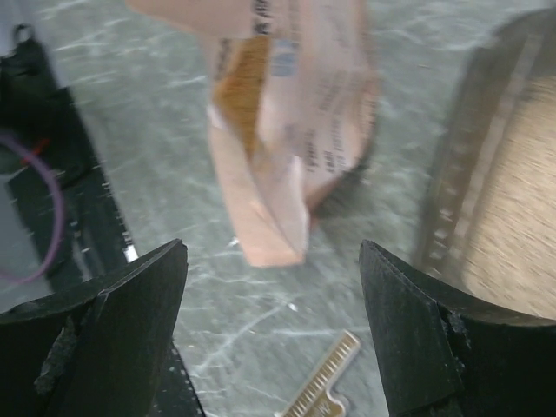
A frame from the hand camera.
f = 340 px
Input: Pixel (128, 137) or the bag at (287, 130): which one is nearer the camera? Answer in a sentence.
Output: Pretty sure it's the bag at (287, 130).
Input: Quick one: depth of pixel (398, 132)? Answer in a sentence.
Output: I'd say 33.0 centimetres.
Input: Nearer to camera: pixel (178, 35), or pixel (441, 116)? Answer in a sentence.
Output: Pixel (441, 116) is closer to the camera.
